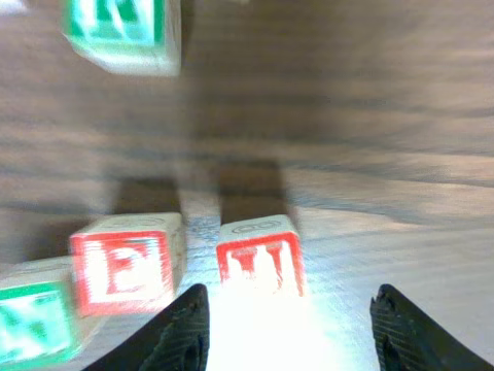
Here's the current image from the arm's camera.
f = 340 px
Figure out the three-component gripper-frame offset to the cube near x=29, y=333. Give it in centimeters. 8.9 centimeters to the left, then 2.4 centimeters down, then 0.9 centimeters forward
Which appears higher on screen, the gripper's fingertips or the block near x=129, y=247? the block near x=129, y=247
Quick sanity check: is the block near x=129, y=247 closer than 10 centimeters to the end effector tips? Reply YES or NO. YES
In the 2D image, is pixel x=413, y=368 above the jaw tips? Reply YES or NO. NO
